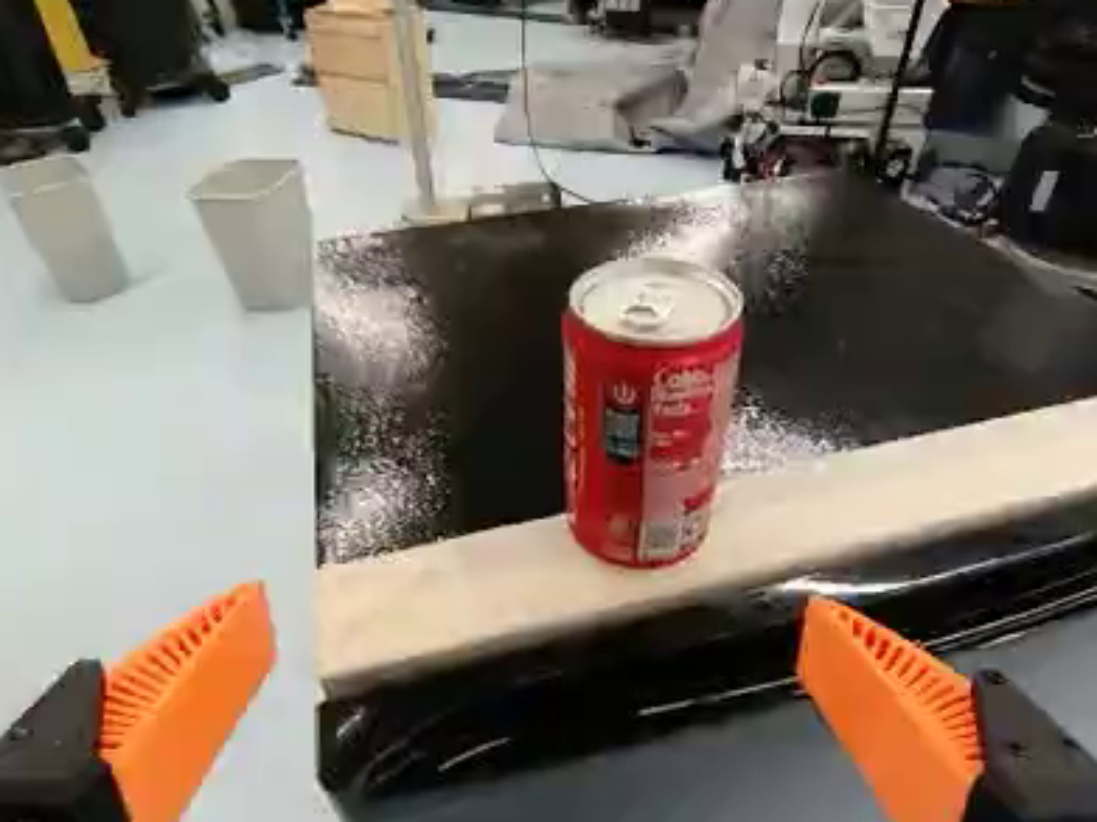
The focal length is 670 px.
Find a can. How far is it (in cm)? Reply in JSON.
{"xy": [655, 419], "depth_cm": 21.0}
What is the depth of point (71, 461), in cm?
154.6
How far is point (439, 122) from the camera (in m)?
3.715
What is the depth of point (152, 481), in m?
1.484
